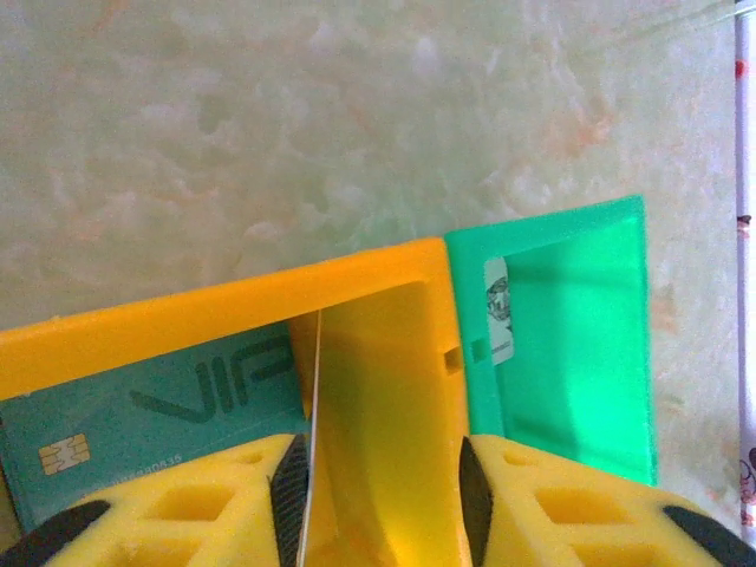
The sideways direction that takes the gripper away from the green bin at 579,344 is left.
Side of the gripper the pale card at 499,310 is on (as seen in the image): right
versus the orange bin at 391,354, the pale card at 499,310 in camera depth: farther
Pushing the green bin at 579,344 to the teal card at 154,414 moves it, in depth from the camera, closer
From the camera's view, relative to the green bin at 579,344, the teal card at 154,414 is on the left.
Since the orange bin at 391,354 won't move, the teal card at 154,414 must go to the right in the image to meet it.
